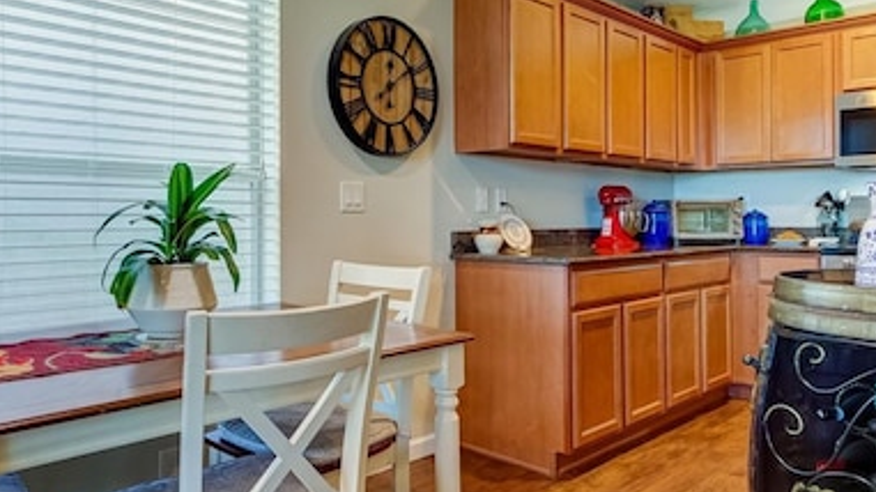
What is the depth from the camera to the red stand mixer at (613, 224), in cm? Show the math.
Edge pixels: (614, 184), (614, 255)
True span across the line of sight: about 39.2 cm
Span in pixels = 255 - 184 = 71 px
Focal length: about 660 px
Distance = focal length * true span / span in pixels = 660 * 39.2 / 71 = 364.4 cm
